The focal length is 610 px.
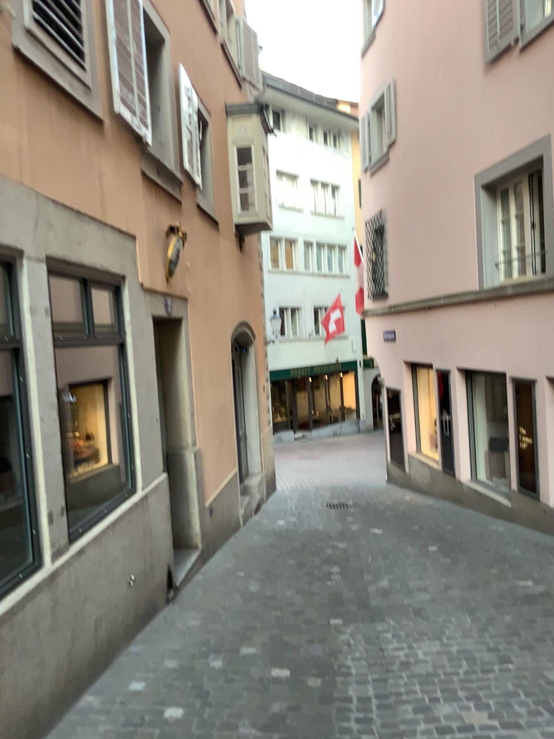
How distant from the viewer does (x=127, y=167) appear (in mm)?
4750

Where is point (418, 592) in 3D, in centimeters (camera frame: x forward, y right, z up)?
(492, 113, -180)

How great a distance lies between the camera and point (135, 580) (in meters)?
4.44

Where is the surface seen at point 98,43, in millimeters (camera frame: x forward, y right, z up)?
(4297, -1263, 2272)

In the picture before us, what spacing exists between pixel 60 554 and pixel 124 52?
12.5ft

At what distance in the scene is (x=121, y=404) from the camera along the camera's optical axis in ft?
15.1

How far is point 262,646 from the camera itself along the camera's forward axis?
13.3ft

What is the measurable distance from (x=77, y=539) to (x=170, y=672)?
3.32ft

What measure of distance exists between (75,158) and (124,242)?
2.91ft

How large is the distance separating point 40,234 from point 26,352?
0.66 m

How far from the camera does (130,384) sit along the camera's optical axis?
473cm

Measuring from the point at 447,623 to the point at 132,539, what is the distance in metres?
2.30

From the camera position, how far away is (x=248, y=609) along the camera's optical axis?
4.73 m

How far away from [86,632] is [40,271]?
209 centimetres

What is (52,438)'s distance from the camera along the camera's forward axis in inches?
132

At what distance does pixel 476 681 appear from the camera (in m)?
3.44

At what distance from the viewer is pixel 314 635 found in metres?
4.20

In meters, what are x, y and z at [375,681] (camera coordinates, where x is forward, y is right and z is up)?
(3.51, 0.56, -1.80)
